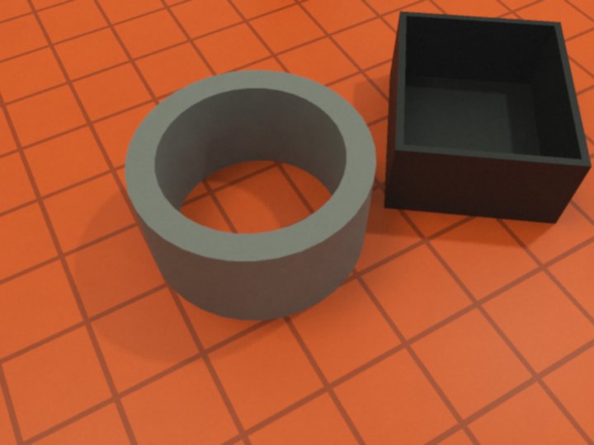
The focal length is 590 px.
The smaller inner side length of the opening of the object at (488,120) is 2.8 inches.
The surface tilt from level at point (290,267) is 90 degrees.
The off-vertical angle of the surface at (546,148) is 0 degrees.
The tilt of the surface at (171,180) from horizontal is 90 degrees.
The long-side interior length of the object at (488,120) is 3.4 inches.
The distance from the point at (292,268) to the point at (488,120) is 6.0 inches.
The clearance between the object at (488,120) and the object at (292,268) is 0.4 inches.
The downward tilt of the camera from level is 55 degrees.
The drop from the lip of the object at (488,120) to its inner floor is 1.5 inches.
